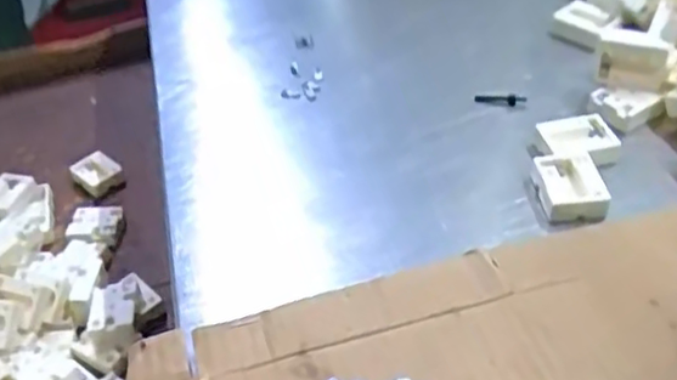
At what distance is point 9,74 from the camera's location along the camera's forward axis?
742 mm

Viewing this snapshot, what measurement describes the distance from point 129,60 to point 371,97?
35.6 cm

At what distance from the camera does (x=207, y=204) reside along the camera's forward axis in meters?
0.388

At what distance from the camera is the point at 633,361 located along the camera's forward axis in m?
0.289

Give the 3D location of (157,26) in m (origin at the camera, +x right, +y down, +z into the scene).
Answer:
(-0.128, -0.116, 0.525)

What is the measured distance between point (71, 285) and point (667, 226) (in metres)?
0.348

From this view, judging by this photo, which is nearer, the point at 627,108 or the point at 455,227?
the point at 455,227

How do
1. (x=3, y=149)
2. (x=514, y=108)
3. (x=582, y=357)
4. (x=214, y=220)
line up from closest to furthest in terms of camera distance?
(x=582, y=357)
(x=214, y=220)
(x=514, y=108)
(x=3, y=149)

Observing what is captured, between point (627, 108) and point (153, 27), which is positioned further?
point (153, 27)

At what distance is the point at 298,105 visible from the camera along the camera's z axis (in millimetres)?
440

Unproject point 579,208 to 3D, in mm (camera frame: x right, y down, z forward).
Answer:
(114, 9, 353)

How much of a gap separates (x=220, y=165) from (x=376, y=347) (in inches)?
6.02

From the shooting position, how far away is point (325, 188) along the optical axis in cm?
37.8

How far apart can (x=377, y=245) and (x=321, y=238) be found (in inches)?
1.09

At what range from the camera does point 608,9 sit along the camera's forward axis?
485 millimetres

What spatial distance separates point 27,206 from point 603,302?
411mm

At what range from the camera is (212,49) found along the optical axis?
50.1cm

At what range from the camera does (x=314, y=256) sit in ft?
1.141

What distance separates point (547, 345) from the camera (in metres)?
0.296

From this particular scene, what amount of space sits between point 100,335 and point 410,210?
216 mm

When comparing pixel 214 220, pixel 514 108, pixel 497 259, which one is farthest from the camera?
pixel 514 108

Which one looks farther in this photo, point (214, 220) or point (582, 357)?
point (214, 220)

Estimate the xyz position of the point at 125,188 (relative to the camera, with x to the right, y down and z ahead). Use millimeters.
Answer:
(-166, -1, 581)
